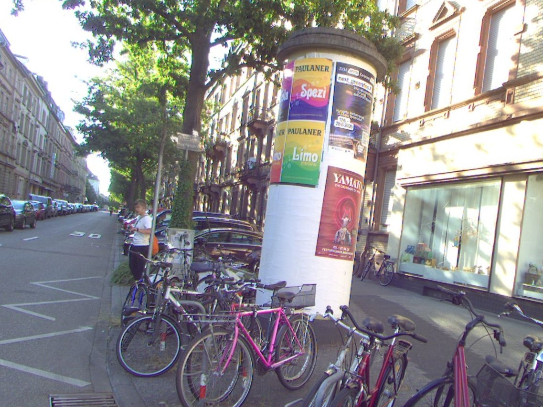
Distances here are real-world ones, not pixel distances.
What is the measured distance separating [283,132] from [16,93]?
56944 millimetres

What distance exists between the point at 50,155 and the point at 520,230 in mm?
86991

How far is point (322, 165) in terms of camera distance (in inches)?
255

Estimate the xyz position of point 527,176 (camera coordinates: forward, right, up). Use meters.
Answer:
(10.13, 5.76, 0.59)

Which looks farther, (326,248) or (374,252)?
(374,252)

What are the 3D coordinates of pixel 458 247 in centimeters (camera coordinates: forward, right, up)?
(1260, 521, -117)

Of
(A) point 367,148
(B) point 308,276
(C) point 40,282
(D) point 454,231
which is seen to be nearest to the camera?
(B) point 308,276

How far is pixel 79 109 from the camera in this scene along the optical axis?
3116cm

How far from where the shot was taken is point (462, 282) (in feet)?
38.1

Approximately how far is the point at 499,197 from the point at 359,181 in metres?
6.57

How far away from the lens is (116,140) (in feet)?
106

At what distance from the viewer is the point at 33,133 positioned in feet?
223

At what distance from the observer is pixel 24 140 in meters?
62.5

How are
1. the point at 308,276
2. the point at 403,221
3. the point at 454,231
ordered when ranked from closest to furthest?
the point at 308,276 < the point at 454,231 < the point at 403,221

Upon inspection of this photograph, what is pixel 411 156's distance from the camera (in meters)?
14.8

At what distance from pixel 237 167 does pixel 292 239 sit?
33.2 metres

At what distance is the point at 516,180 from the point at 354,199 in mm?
5872

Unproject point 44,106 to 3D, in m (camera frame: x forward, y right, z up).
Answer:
(73.97, -32.40, 13.28)

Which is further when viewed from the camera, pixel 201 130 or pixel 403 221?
pixel 403 221

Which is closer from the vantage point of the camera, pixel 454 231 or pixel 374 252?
pixel 454 231

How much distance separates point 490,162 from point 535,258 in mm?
2560

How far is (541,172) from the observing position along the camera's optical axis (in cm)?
969

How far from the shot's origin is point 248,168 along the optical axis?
112 ft
